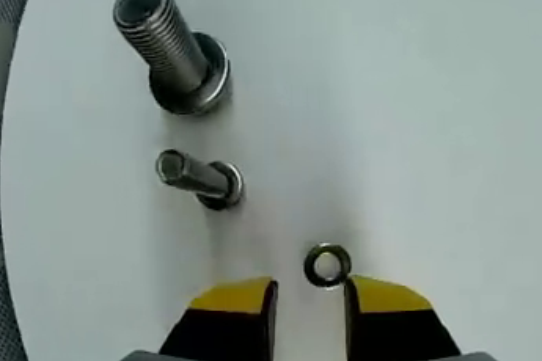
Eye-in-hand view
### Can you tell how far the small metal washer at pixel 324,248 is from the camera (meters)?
0.131 meters

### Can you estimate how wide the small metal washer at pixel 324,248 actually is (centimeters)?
2.0 centimeters

